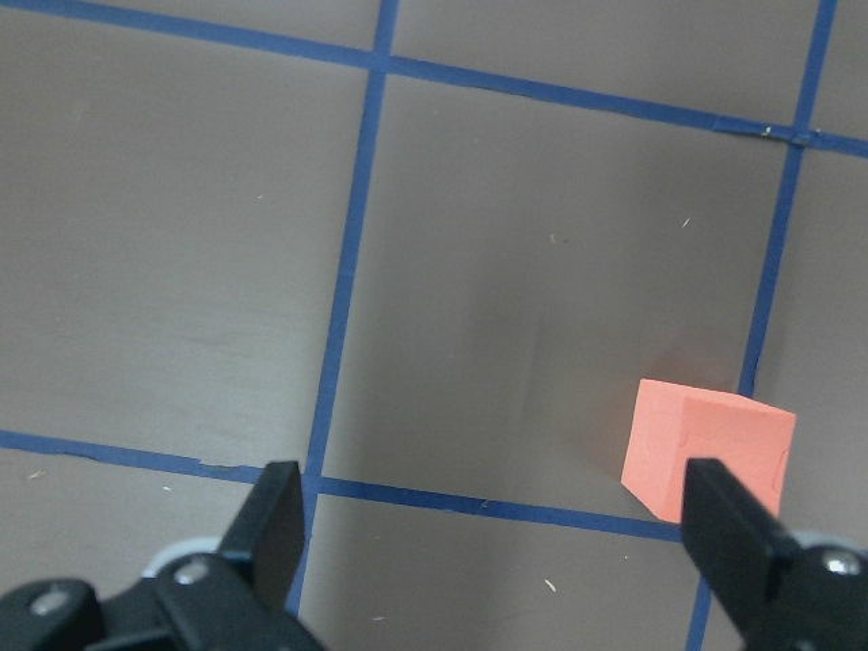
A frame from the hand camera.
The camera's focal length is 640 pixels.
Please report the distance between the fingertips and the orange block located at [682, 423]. 182 mm
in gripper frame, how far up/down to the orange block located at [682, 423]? 41 mm down
